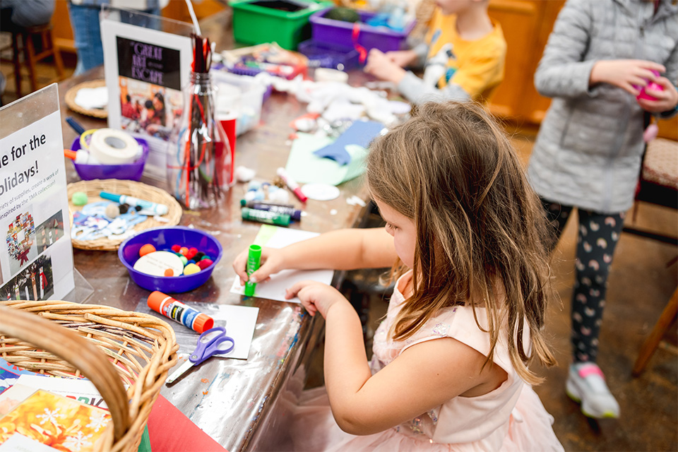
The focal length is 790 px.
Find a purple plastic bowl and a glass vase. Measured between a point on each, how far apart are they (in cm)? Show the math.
Purple plastic bowl: at (165, 244), depth ≈ 133.4 cm
Glass vase: at (198, 150), depth ≈ 146.2 cm
Difference across the image ≈ 17.4 cm
Depth difference = 146.2 − 133.4 = 12.8 cm
Total distance = √(difference across the image² + depth difference²) = √(17.4² + 12.8²) = 21.6 cm
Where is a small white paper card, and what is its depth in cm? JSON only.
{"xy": [285, 275], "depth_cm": 134.8}
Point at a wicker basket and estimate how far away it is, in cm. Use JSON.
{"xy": [128, 191], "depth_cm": 147.8}
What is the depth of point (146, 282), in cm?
123.5
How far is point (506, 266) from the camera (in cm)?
115.1
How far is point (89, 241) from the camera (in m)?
1.31
